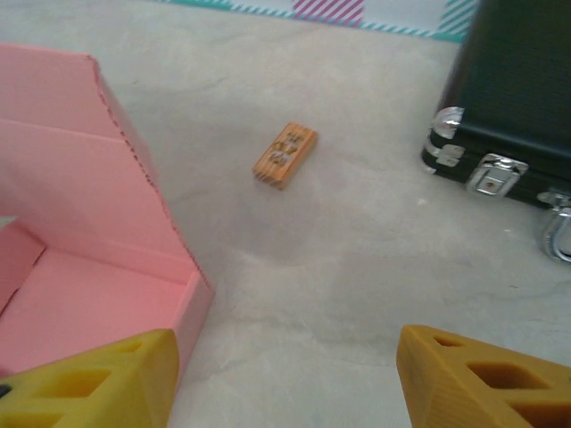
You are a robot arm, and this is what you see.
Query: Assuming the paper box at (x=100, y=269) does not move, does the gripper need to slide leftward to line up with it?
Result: yep
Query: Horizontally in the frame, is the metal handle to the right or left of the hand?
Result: right
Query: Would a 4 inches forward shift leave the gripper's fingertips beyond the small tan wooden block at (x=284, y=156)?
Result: nope
